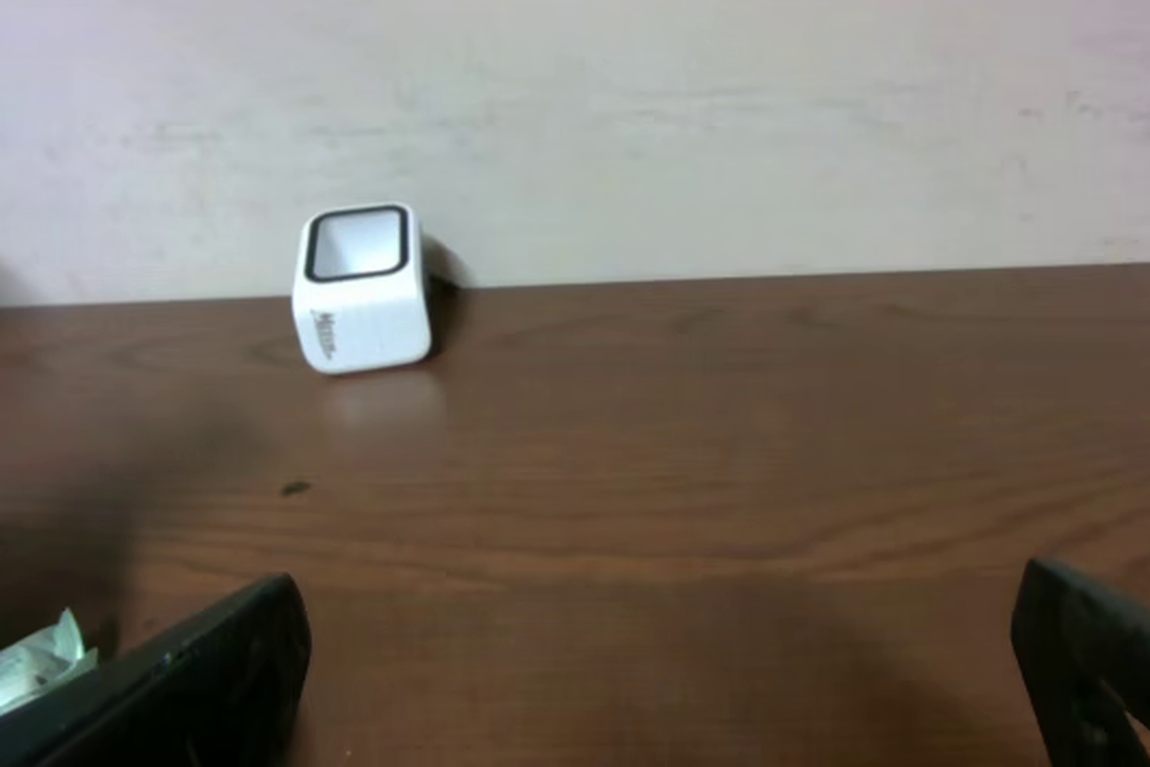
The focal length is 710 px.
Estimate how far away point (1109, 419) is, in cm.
40.2
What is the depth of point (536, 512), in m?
0.364
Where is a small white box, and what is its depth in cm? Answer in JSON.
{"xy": [362, 278], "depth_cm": 47.5}
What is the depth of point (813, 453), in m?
0.391
